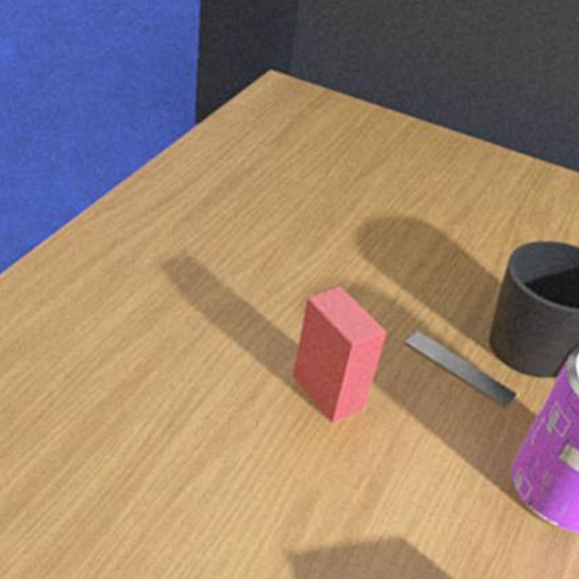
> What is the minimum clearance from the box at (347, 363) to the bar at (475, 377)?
0.072 metres.
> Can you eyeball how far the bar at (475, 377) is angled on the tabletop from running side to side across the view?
41°.
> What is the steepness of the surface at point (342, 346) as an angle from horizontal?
89°.
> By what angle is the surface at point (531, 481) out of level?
90°.
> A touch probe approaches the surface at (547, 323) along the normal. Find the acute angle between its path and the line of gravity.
85°.
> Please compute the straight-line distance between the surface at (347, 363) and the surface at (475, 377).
0.137 metres.
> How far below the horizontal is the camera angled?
40°.
